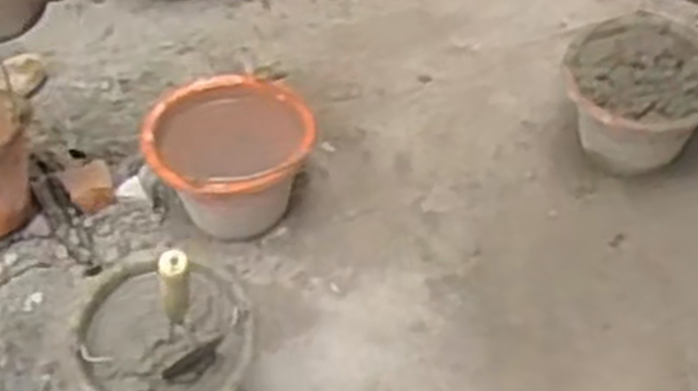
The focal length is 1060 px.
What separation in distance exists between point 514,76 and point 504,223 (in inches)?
13.93

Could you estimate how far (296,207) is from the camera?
5.563 feet

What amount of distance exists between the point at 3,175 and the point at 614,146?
0.96 m

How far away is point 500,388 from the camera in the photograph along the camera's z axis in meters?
1.47

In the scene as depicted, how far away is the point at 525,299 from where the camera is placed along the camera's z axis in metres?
1.58

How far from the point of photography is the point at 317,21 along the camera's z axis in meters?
2.08

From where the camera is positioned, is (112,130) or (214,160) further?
(112,130)

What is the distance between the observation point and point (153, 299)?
1.37 m

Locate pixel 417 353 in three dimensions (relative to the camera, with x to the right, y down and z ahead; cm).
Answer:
(9.9, 22.6, 152.0)

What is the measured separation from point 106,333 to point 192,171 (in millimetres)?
293

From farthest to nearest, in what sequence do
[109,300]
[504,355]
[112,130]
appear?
1. [112,130]
2. [504,355]
3. [109,300]

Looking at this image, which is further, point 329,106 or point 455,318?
point 329,106

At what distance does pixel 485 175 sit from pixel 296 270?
1.162 ft

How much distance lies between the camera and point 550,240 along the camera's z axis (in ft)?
5.43

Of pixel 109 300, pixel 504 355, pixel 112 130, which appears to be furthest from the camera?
pixel 112 130

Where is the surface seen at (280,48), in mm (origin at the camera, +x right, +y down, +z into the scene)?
(-128, -272, 1972)

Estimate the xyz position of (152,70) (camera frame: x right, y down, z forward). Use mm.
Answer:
(-365, -231, 1964)

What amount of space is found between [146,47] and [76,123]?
22.1 centimetres

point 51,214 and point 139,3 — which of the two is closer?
point 51,214

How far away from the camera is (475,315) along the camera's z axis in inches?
61.34

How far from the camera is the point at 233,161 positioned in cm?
152.4

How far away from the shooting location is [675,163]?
1.72 metres

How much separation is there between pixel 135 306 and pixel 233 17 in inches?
34.47
